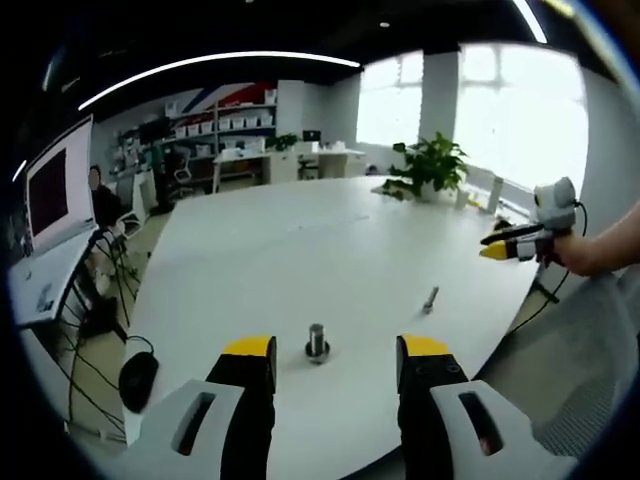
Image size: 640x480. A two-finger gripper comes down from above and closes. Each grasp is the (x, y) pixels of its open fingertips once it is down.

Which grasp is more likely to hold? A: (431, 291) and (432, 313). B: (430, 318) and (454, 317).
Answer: A

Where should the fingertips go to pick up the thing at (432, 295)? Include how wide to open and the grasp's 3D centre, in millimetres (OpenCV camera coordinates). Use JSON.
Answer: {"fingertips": [[419, 303], [442, 302]], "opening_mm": 48, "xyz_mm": [180, 109, 350]}

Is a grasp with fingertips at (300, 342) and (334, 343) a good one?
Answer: Yes

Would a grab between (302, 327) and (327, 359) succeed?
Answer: Yes

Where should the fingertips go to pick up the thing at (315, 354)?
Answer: [[302, 342], [332, 342]]

